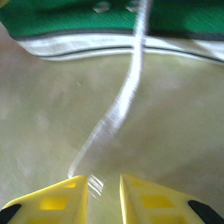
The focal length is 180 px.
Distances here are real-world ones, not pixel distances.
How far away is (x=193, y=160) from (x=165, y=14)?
0.07 m

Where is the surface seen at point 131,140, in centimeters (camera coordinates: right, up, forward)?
(1.0, -1.6, 10.2)

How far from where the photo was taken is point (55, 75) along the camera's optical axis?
136 millimetres

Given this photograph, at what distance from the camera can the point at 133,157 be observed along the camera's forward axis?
0.10m

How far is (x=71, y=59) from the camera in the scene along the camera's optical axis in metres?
0.13

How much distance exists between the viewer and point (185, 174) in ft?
0.29

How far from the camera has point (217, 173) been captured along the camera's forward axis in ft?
0.27

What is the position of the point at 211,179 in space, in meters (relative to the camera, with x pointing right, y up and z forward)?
(0.044, -0.030, 0.083)

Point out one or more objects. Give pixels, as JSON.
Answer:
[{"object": "free lace strand", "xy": [130, 88]}]

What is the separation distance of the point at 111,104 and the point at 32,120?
66mm

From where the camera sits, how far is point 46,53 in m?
0.13

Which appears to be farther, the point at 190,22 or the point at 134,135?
the point at 134,135

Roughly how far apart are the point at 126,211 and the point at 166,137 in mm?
40

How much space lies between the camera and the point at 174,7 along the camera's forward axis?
7.9 centimetres

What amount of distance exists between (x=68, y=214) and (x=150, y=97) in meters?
0.07

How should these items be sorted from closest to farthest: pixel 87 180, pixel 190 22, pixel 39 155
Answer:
pixel 190 22 → pixel 87 180 → pixel 39 155

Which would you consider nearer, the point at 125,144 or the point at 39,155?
the point at 125,144

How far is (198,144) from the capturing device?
0.290 feet
